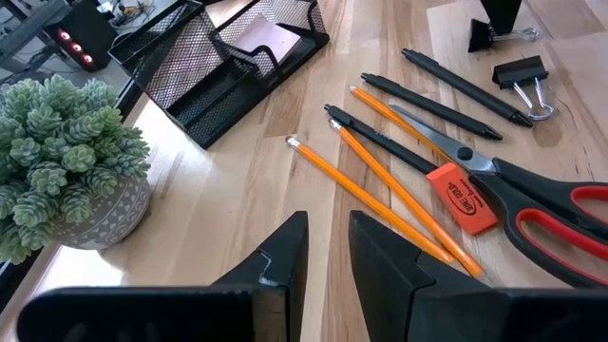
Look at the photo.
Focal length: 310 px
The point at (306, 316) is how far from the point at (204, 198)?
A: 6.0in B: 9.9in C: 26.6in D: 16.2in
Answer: A
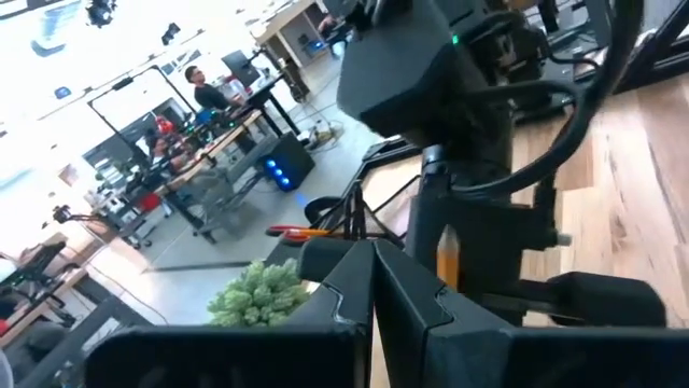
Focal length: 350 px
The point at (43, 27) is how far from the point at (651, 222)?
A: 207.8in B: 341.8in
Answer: A
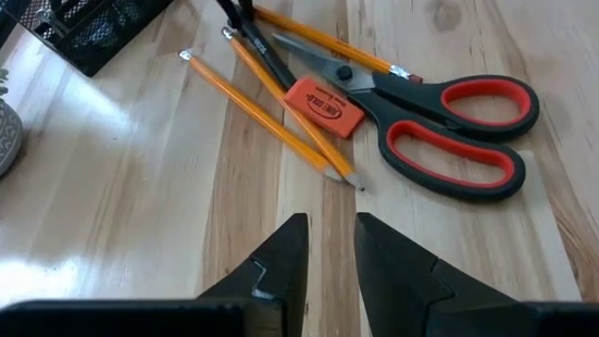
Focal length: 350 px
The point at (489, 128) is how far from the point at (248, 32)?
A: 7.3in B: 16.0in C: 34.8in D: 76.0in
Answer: A
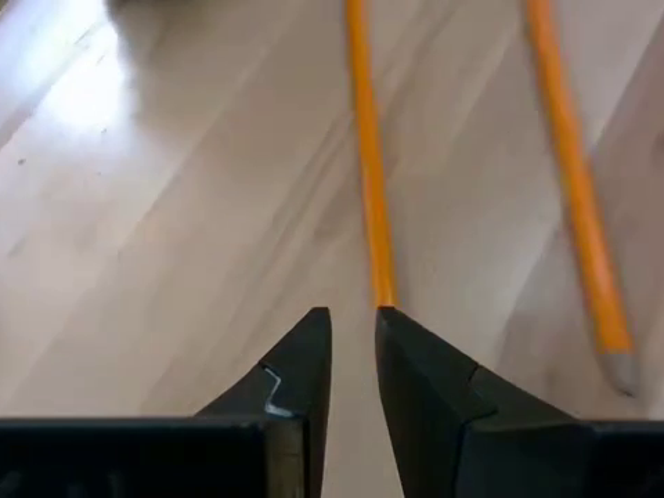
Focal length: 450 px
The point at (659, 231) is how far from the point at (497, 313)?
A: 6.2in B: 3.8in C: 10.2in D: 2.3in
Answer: D
